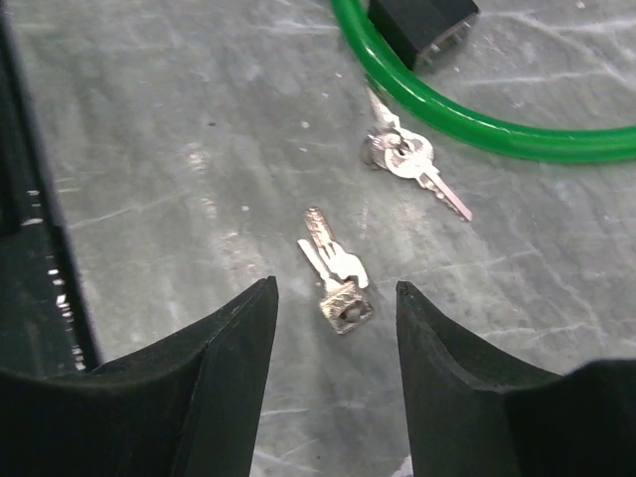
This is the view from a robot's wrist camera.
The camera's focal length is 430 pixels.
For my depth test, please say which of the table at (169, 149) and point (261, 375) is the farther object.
the table at (169, 149)
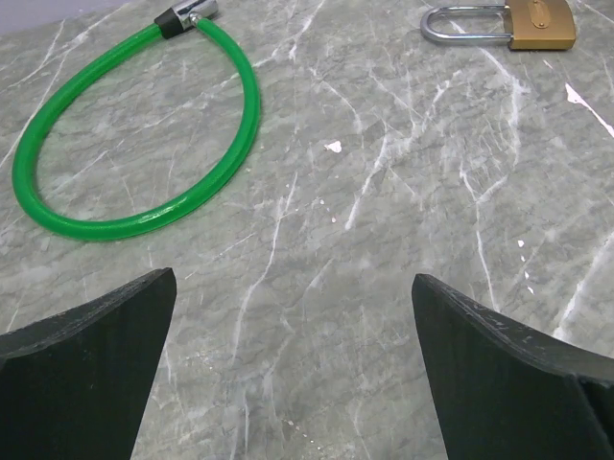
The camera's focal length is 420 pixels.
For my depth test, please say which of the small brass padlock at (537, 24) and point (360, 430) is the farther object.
the small brass padlock at (537, 24)
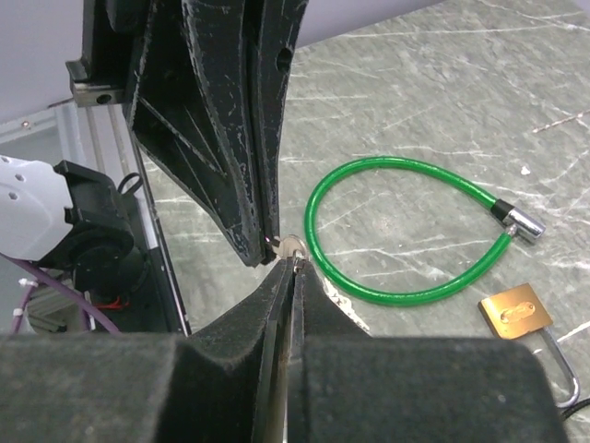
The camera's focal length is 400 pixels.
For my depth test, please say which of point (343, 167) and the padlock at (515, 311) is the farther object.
point (343, 167)
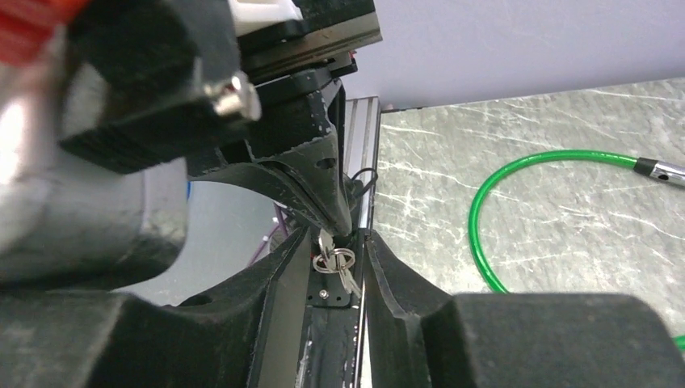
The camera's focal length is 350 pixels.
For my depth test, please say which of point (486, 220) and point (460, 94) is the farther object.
point (460, 94)
